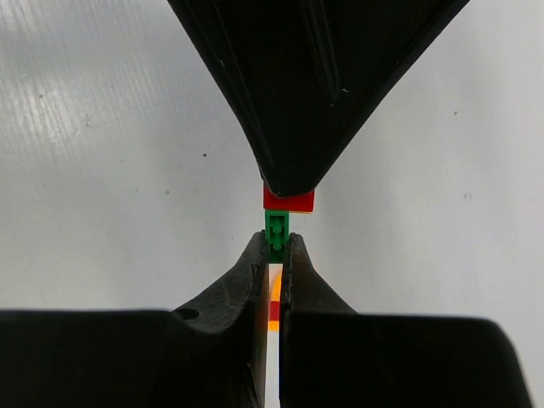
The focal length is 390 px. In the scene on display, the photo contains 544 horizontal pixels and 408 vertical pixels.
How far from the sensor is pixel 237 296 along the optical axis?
0.087m

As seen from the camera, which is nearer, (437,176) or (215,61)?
(215,61)

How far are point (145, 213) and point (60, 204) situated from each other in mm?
61

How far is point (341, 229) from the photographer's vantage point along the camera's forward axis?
0.346 meters

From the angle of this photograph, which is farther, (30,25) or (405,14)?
(30,25)

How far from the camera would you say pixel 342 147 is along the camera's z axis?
9.9 cm

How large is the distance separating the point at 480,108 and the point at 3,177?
1.332 feet

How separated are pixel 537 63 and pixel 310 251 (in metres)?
0.292

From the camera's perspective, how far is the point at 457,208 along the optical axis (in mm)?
368

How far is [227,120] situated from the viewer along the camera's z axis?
309 millimetres

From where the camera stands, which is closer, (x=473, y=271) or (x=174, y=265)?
(x=174, y=265)

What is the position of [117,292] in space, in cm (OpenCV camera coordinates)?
(-12.3, 7.1, 31.4)

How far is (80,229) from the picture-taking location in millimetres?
301

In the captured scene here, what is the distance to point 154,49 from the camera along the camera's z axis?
0.290m

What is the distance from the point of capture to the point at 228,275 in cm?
10.0

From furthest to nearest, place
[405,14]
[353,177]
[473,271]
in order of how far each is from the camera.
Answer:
[473,271], [353,177], [405,14]

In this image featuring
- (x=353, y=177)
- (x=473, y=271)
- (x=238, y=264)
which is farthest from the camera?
(x=473, y=271)

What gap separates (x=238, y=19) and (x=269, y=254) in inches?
2.62

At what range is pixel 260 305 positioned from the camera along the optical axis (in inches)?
3.41

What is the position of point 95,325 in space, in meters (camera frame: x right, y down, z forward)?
(-0.015, 0.011, 0.035)

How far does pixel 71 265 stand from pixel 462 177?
0.351 m

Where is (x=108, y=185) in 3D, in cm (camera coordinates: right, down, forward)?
(-12.4, -1.4, 30.0)
